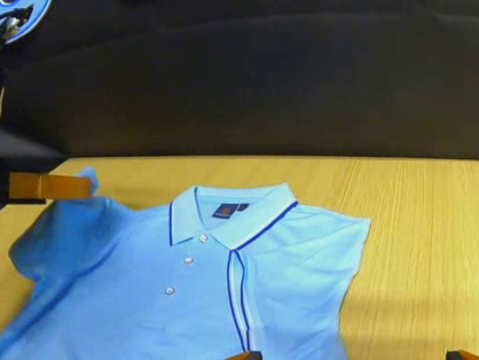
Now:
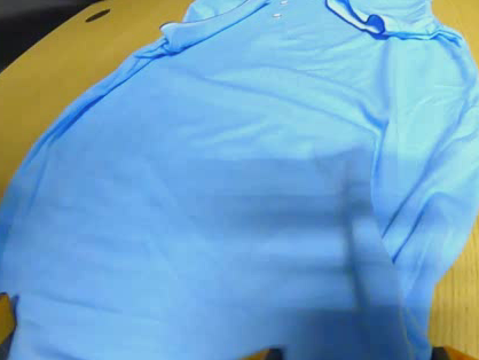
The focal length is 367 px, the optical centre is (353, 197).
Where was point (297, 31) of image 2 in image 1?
[176, 332]
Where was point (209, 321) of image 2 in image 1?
out of view
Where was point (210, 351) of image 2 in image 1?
out of view
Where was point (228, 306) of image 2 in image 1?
out of view
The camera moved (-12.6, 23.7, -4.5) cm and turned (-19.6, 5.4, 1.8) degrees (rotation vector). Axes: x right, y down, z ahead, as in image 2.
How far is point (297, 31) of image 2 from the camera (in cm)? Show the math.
Match in image 1: (176, 332)
Lens distortion: too large to triangulate
Depth by eye ≈ 34.3 cm
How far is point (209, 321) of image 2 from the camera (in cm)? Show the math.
Match in image 1: out of view, so can't triangulate
Depth by eye ≈ 15.6 cm
